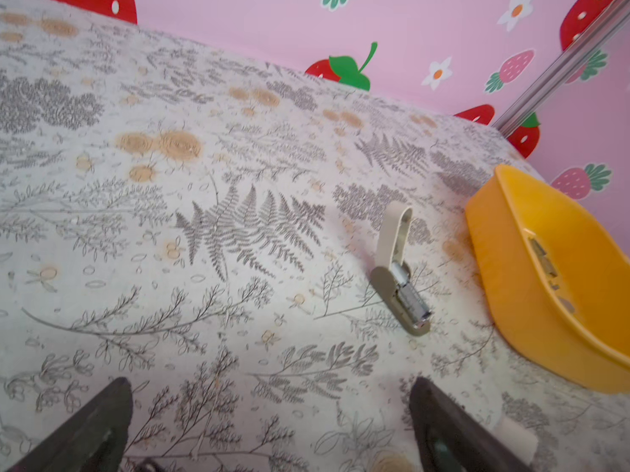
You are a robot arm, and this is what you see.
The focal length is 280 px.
Prompt: Please estimate the fingertips' distance from the yellow bowl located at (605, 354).
Response: Around 29.8 cm to the yellow bowl.

